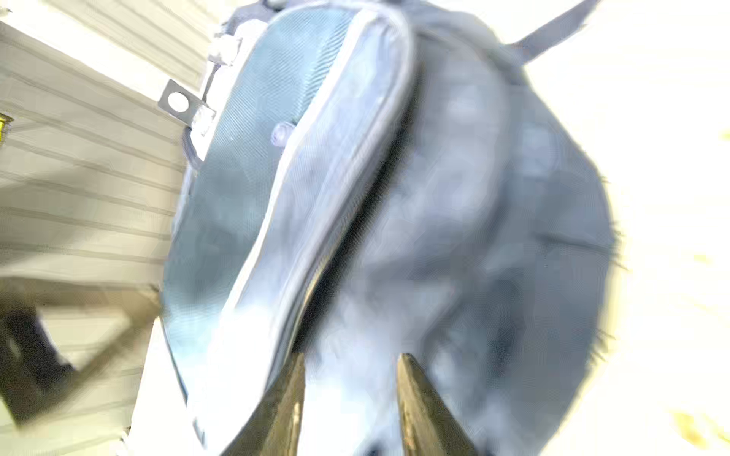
Estimate depth: point x=261, y=46. Reply in plain English.

Maybe 0.185 m.

need distance point x=304, y=210 to point x=428, y=414
Reply in plain English.

Just about 0.086 m.

Point x=303, y=109 closer than 0.3 m to the lens? (yes/no)

Yes.

What's the z-distance of point x=70, y=419 from the camera? Reply in plain English.

Its depth is about 0.479 m.

Please tell me whether point x=379, y=46 or point x=635, y=274 is farther from the camera. Reply in plain English.

I'd go with point x=635, y=274.

At what distance from the camera does point x=428, y=414 appear? Reply in plain English.

Point x=428, y=414 sits about 0.066 m away.

Tell me the distance between the camera and point x=304, y=210. Reply in plain English.

It's 0.121 m away.

